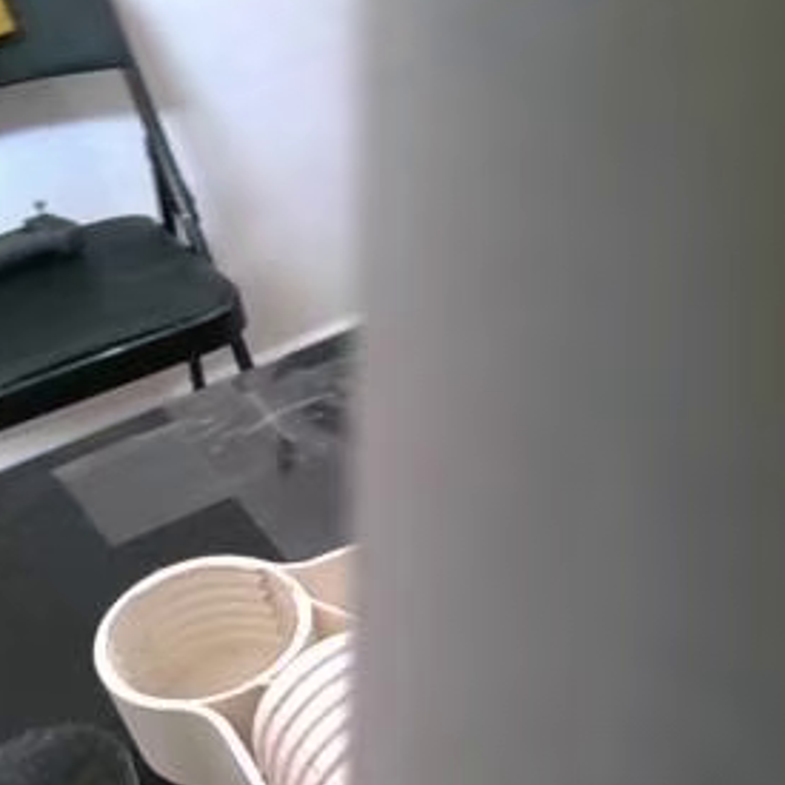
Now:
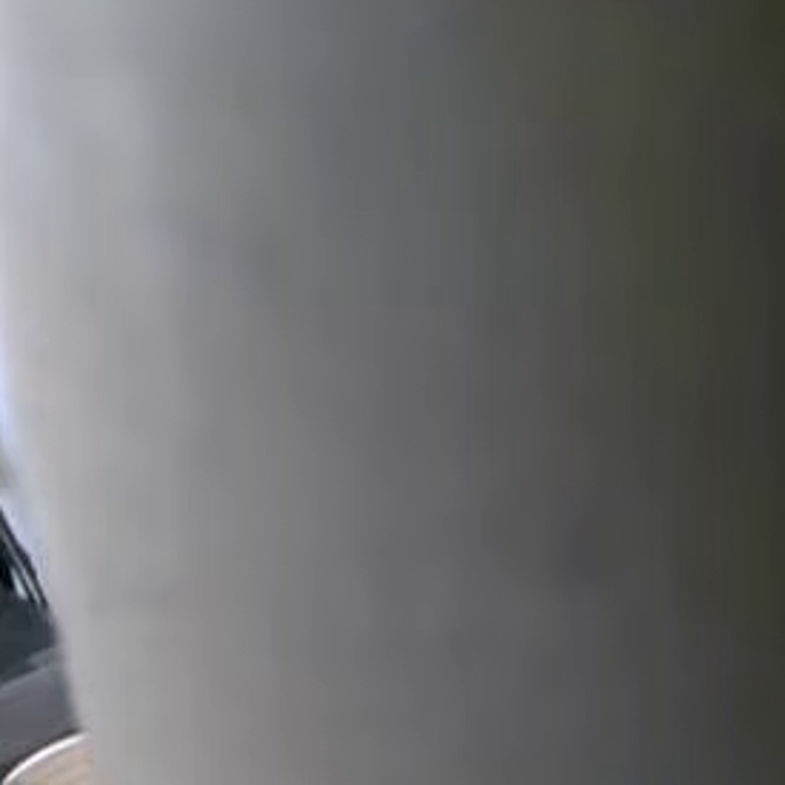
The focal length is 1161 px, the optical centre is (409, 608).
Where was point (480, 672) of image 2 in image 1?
out of view
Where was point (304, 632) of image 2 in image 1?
out of view
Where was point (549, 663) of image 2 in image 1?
out of view
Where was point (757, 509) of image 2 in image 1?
out of view
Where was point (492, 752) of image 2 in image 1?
out of view
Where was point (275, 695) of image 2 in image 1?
out of view
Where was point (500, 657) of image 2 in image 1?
out of view
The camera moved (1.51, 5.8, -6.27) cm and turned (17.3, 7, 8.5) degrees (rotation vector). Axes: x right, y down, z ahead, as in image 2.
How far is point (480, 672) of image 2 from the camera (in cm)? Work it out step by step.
Same point in image 1: out of view, so can't triangulate
Depth by eye ≈ 4.4 cm
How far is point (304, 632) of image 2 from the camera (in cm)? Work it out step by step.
Same point in image 1: out of view, so can't triangulate
Depth by eye ≈ 4.7 cm
